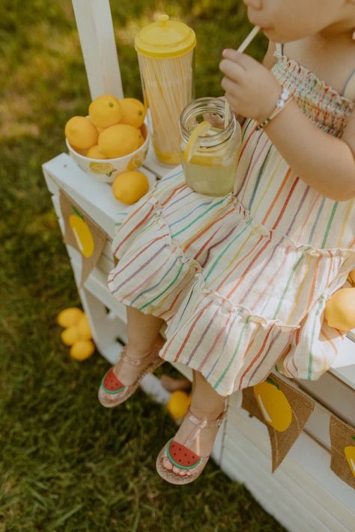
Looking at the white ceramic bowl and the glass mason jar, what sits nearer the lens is the glass mason jar.
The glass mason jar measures 0.08 meters across.
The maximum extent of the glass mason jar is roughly 0.13 meters.
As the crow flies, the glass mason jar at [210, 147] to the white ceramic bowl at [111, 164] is 0.26 meters.
